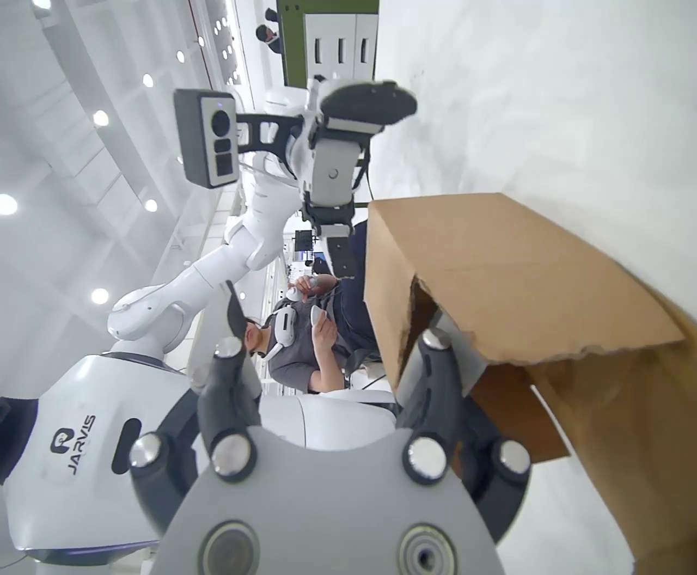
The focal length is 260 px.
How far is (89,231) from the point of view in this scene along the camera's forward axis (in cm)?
397.4

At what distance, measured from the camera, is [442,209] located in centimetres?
12.8

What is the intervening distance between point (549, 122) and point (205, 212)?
7014 mm

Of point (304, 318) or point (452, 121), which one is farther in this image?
point (304, 318)

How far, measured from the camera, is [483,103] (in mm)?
154

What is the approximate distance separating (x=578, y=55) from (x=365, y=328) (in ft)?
2.542

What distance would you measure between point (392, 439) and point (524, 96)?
16.3 centimetres

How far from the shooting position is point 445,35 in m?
0.186

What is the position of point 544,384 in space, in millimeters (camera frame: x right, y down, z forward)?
(97, 51, 114)

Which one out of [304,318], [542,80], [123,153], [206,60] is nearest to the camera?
[542,80]

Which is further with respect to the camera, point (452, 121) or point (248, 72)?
point (248, 72)

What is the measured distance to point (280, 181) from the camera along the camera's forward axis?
1.221ft

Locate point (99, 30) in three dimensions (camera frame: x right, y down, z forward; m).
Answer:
(-3.728, -3.846, 3.572)

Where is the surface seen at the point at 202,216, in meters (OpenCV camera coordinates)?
(-3.199, -1.374, 6.098)

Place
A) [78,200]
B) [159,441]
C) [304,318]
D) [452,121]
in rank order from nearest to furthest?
1. [159,441]
2. [452,121]
3. [304,318]
4. [78,200]

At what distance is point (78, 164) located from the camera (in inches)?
144.65

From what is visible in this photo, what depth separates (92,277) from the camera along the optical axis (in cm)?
390.5

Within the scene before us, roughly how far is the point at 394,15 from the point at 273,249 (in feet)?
1.357

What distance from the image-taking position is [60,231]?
358.4 centimetres

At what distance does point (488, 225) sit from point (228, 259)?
521 millimetres

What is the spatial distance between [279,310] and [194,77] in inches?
284.58

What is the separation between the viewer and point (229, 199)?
6469 millimetres

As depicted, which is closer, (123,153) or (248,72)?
(123,153)
